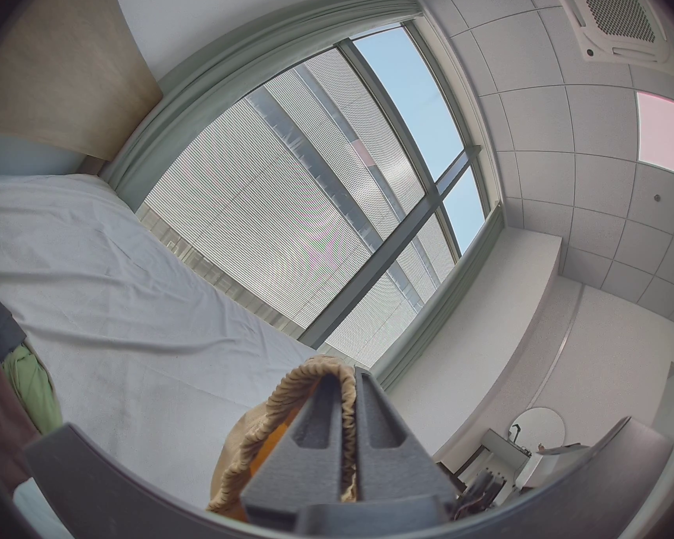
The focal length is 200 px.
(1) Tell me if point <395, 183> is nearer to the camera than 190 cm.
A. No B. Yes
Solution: B
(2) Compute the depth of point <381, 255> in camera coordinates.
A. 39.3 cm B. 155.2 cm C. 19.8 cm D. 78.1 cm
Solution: B
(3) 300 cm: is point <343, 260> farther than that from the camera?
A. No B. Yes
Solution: A
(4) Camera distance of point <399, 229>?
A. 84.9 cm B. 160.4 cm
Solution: B
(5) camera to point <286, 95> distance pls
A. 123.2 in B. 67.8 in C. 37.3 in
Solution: C
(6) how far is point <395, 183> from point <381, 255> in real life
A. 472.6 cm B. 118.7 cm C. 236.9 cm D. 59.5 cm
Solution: D
